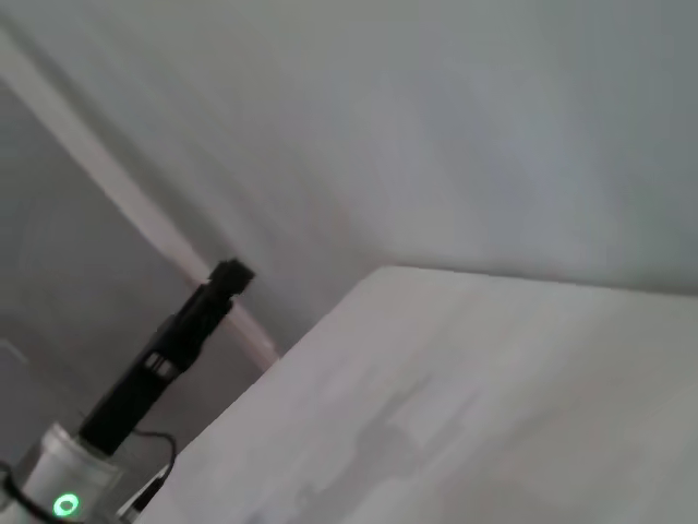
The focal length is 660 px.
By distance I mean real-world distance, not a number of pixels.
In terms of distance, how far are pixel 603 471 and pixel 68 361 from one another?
1107 mm

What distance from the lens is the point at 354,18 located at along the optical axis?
0.527 m

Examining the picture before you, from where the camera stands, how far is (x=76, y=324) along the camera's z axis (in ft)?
4.107

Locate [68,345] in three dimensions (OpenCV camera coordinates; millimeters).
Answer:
(-541, 154, 1251)

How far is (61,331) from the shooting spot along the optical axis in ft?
4.080

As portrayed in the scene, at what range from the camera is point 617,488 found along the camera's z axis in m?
0.378

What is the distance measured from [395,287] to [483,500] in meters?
0.343

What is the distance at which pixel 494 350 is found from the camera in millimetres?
546

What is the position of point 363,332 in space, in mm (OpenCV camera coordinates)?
(8, 75, 714)

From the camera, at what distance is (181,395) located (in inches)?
50.74

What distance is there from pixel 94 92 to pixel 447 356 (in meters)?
0.785

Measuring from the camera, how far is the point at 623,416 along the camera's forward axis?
1.363 feet

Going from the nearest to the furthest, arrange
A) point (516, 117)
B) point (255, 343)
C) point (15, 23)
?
point (516, 117), point (15, 23), point (255, 343)

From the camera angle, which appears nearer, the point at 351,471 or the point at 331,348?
the point at 351,471

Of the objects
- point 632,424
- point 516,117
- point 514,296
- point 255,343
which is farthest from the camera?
point 255,343

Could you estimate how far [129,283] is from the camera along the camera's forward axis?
4.164 feet

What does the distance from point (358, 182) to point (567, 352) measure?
307mm

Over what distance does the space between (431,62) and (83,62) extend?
69.8 cm

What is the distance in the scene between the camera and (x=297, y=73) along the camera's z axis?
638 mm

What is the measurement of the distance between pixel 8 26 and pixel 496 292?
0.954 meters

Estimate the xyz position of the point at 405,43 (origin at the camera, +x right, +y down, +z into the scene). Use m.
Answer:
(0.037, -0.169, 0.509)

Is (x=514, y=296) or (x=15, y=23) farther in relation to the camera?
(x=15, y=23)
